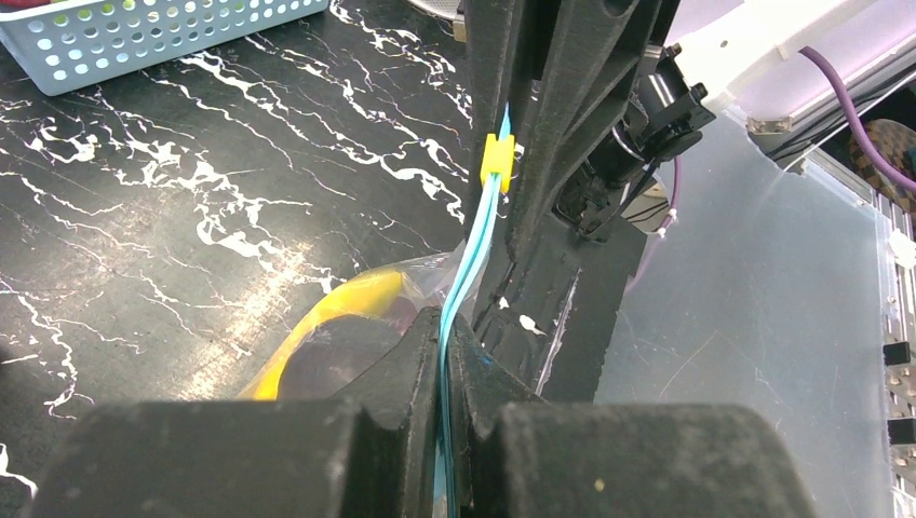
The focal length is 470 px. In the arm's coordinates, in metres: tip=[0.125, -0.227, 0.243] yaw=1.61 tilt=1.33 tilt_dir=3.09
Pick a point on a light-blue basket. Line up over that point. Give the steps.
Light-blue basket: at (78, 42)
Where the gripper would land: (331, 410)
Error right in the image ≈ -0.214 m
Error up in the image ≈ 0.236 m
Image right, in the arm's axes = (cos(yaw), sin(yaw)) = (cos(1.61), sin(1.61)) = (-0.039, 0.999)
Image up, in the arm's axes = (-sin(yaw), cos(yaw)) = (-0.999, -0.039)
Move = error right × image right + error up × image up = -0.214 × (-0.039, 0.999) + 0.236 × (-0.999, -0.039) = (-0.227, -0.223) m
Target = tip + move = (0.125, -0.227) + (-0.227, -0.223) = (-0.102, -0.450) m
Length of the move = √((-0.227)² + (-0.223)²) = 0.318 m
Lined up to begin with (within 0.02 m)? 0.318 ≥ 0.02, so no
